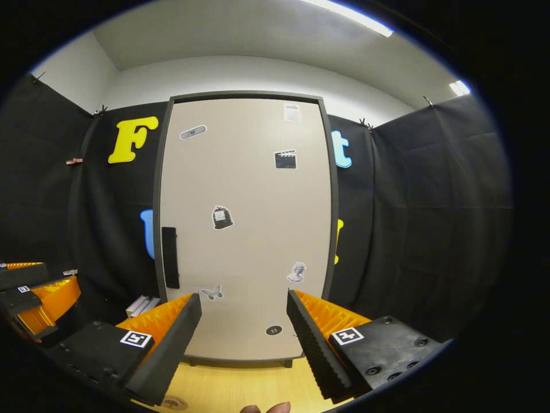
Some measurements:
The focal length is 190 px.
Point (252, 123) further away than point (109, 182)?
Nope.

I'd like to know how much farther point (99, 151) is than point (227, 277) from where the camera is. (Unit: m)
About 0.236 metres.

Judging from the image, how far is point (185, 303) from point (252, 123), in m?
About 0.364 metres.

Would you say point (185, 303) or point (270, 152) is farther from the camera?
Point (270, 152).

